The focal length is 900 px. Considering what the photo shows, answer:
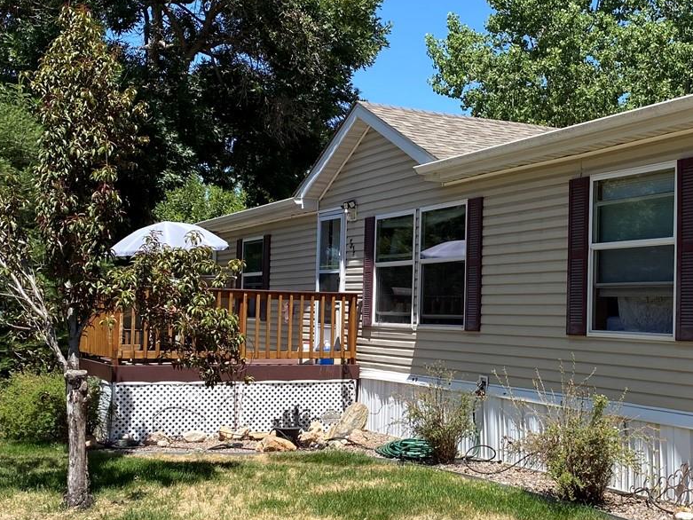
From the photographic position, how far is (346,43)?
23.0 meters

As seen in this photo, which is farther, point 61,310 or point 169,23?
point 169,23

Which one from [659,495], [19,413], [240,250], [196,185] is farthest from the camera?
[196,185]

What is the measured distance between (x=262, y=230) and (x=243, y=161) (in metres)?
9.68

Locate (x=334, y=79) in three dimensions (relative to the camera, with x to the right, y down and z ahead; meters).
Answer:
(-0.24, -4.70, 23.88)

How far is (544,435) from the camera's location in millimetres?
7678

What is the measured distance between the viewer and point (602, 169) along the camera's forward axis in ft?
26.8

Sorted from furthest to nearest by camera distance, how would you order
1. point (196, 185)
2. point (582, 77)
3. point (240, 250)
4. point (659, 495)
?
point (582, 77) > point (196, 185) > point (240, 250) > point (659, 495)

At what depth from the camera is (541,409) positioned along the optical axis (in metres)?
8.76

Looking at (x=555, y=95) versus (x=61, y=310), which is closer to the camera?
(x=61, y=310)

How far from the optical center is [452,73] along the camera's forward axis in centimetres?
3016

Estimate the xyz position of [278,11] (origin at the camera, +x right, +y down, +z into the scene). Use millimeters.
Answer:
(-1547, -5874, 21979)

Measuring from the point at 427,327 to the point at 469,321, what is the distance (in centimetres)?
101

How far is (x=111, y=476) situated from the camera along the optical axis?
9040 mm

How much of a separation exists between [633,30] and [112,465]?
2236cm

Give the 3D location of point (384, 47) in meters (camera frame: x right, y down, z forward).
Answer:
(1.09, -5.73, 24.56)

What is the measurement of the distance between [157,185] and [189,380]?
13.5m

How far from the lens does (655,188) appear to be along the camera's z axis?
761 centimetres

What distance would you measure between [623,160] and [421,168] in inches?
123

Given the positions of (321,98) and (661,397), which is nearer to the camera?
(661,397)

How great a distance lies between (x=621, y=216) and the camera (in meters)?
7.97

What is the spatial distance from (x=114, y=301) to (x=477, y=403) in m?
4.08

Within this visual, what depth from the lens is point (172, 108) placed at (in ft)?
77.9
